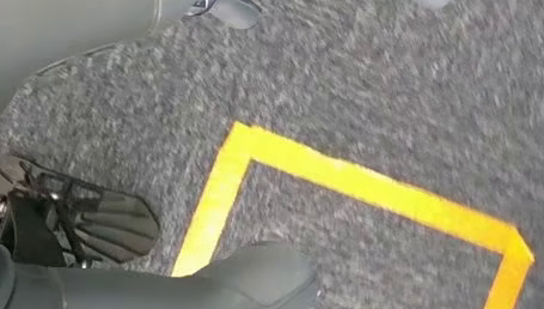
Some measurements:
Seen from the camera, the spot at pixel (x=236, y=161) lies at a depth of 704 mm.
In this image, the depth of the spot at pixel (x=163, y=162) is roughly 699 mm.
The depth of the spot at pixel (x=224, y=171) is 706 mm.
